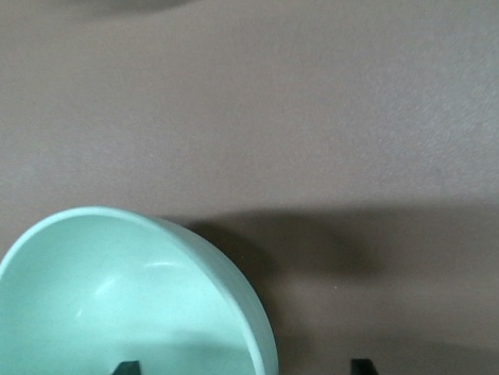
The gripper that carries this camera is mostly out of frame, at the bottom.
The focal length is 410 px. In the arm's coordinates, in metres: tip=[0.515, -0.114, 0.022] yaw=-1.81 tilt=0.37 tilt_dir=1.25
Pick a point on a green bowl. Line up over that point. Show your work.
Green bowl: at (64, 327)
Where the gripper would land: (270, 347)
Error right in the picture ≈ -0.098 m
Error up in the picture ≈ 0.006 m
Picture right, in the arm's axes = (cos(yaw), sin(yaw)) = (cos(-1.81), sin(-1.81)) = (-0.237, -0.972)
Picture up, in the arm's axes = (-sin(yaw), cos(yaw)) = (0.972, -0.237)
Move = error right × picture right + error up × picture up = -0.098 × (-0.237, -0.972) + 0.006 × (0.972, -0.237) = (0.029, 0.094) m
Target = tip + move = (0.515, -0.114) + (0.029, 0.094) = (0.544, -0.020) m
Distance to move = √(0.029² + 0.094²) = 0.098 m
Lined up to begin with (within 0.02 m)? 0.098 ≥ 0.02, so no
